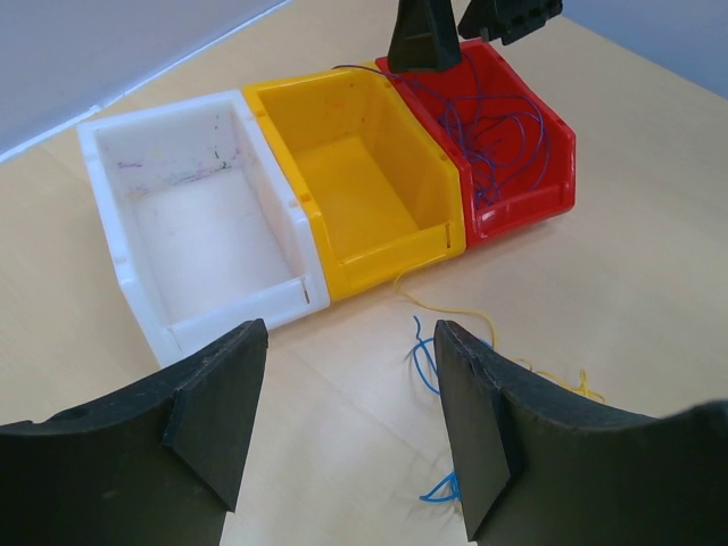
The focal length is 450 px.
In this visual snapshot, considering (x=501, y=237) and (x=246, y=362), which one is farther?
(x=501, y=237)

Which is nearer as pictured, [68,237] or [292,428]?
[292,428]

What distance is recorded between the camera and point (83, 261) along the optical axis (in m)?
0.346

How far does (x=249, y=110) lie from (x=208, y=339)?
0.178 m

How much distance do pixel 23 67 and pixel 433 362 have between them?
412 mm

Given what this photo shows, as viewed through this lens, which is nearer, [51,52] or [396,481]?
[396,481]

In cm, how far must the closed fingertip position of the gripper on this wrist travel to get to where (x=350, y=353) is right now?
19.2

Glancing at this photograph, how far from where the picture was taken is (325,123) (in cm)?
40.0

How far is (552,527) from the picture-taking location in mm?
65

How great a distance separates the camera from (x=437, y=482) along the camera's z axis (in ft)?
0.986

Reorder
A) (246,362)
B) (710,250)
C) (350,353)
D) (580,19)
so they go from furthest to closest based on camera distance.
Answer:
(580,19)
(710,250)
(350,353)
(246,362)

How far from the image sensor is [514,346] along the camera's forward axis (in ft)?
1.172

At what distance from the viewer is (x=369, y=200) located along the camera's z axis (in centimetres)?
40.7

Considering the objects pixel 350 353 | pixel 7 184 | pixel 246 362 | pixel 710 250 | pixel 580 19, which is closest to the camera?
pixel 246 362

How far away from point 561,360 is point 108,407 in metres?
0.346

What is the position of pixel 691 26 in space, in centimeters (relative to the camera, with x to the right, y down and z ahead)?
(40.4, -31.5, 55.0)

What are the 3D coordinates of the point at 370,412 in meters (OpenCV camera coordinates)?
(0.002, 0.095, 0.318)

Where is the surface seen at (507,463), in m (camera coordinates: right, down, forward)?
(0.024, 0.032, 0.076)

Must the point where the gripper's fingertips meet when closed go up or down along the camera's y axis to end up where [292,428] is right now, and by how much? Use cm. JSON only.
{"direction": "down", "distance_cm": 8.6}

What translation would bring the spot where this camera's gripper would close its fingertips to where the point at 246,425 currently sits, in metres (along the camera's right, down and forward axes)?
(-0.029, 0.026, -0.021)

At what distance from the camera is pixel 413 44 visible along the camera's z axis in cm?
30.9

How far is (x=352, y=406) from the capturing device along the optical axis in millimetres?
318

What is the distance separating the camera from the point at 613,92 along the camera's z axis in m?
0.538

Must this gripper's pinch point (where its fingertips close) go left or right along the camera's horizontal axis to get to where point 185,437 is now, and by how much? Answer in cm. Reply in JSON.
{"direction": "left", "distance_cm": 3.0}

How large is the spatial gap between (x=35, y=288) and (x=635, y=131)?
0.611m

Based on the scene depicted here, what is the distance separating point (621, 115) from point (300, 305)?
0.454 m

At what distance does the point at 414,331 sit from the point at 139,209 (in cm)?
25.2
